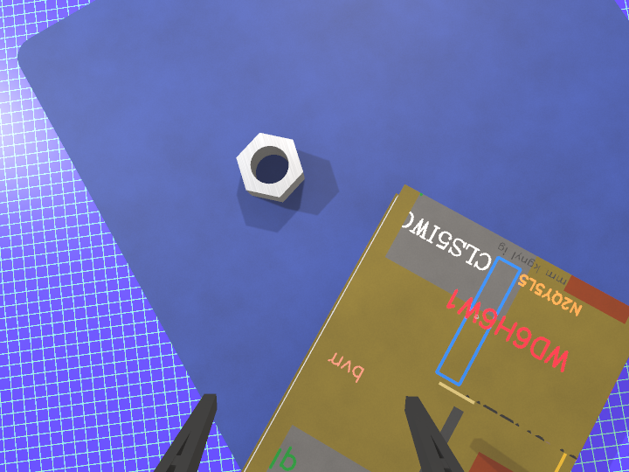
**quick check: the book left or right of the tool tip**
Right.

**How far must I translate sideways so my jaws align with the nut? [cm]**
3.1 centimetres left.

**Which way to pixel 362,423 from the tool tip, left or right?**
Right.

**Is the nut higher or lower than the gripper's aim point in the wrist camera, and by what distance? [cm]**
7.4 centimetres up.

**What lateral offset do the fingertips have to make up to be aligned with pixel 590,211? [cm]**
18.7 centimetres right.

